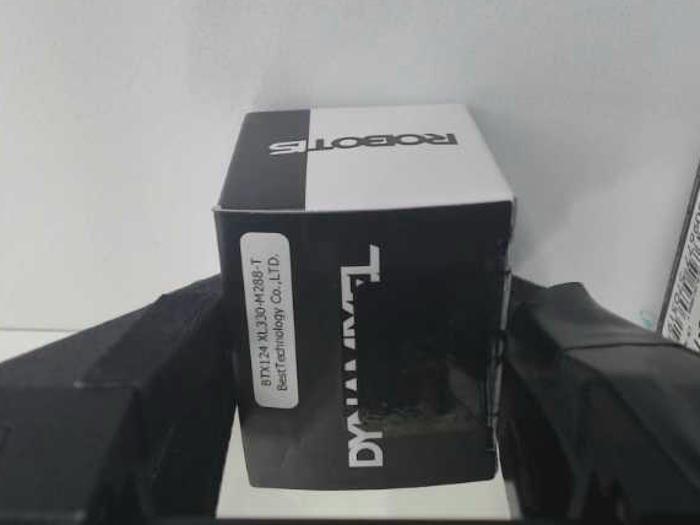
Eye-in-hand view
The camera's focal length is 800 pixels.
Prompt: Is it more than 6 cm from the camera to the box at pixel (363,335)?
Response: Yes

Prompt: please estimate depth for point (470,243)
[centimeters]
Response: Depth: 12.5 cm.

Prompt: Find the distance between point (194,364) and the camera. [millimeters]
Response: Roughly 117 mm from the viewpoint.

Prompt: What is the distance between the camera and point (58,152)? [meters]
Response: I'd estimate 0.180 m.

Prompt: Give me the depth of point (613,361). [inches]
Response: 3.8 in or so.

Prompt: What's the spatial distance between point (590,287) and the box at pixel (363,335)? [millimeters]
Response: roughly 79 mm

